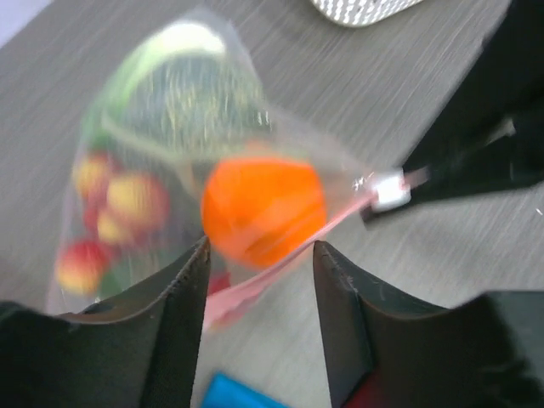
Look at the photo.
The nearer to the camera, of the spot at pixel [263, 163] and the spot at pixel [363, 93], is the spot at pixel [263, 163].
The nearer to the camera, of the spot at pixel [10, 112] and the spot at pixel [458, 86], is the spot at pixel [458, 86].
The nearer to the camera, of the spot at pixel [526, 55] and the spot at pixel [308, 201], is the spot at pixel [526, 55].
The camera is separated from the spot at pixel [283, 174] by 7.0 in.
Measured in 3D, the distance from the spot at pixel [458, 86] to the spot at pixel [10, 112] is 17.5 in.
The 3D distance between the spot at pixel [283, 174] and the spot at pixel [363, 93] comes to 10.3 in.
